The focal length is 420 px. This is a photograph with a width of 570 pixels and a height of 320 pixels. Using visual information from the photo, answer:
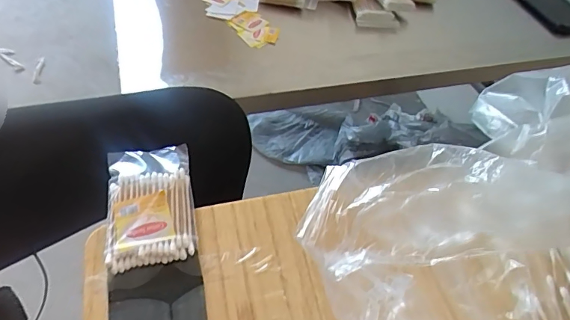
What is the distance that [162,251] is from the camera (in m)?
0.302

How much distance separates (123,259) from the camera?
0.297 metres

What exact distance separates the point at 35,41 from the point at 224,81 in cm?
116.2

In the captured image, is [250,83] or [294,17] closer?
[250,83]

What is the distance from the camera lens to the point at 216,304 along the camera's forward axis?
0.287 m

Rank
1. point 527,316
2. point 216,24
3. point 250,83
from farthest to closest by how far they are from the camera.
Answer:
1. point 216,24
2. point 250,83
3. point 527,316

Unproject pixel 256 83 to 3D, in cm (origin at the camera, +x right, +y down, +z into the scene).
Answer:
(-3.6, -9.7, 53.5)

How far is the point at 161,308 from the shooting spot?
0.281 m

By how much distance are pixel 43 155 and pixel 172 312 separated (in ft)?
0.940

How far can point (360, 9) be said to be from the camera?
65.2 centimetres

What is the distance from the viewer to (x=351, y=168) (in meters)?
0.221

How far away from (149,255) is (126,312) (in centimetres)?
4.0

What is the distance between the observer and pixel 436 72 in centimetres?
58.7

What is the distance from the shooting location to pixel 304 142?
1.094 m

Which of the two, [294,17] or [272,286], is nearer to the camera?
[272,286]

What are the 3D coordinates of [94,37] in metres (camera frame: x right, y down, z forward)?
(-0.579, -0.374, 1.285)

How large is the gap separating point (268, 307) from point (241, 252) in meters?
0.046

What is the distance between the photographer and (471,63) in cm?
60.6

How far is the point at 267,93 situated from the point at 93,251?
0.292 m

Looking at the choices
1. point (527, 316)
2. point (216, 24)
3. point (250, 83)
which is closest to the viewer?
point (527, 316)

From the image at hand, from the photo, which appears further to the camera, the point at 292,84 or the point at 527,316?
the point at 292,84

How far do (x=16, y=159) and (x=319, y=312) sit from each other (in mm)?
373

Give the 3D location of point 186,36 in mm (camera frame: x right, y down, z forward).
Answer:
(-143, -180, 615)
